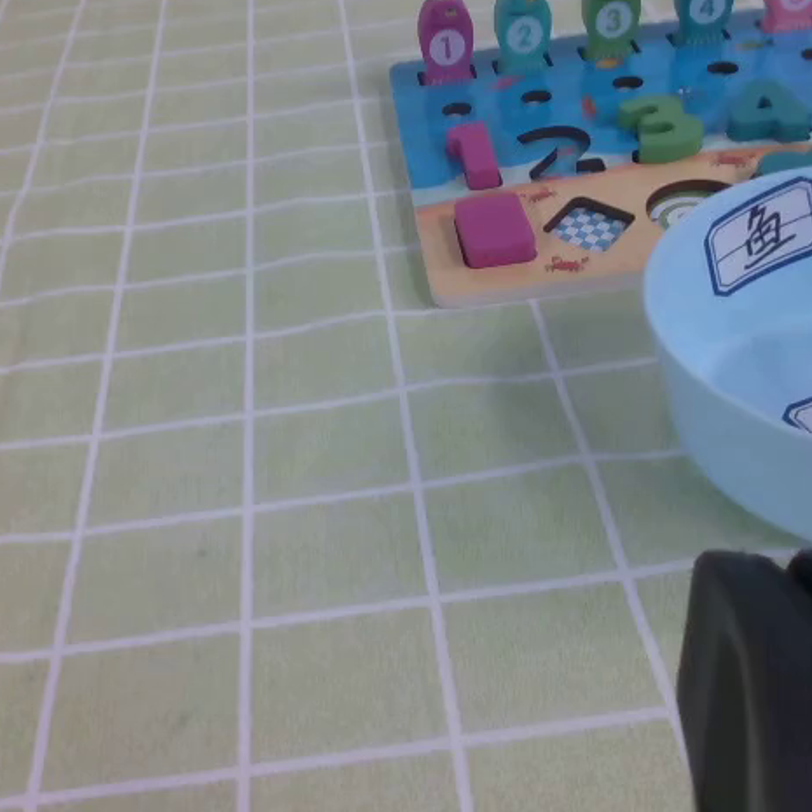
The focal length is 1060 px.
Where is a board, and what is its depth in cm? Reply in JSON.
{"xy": [599, 208], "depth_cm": 38.1}
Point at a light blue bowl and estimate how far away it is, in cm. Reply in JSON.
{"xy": [788, 289], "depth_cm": 31.8}
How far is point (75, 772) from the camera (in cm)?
24.6
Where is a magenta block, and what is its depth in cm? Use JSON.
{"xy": [495, 227], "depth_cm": 36.8}
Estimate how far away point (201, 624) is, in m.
0.27
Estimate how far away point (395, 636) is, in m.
0.26
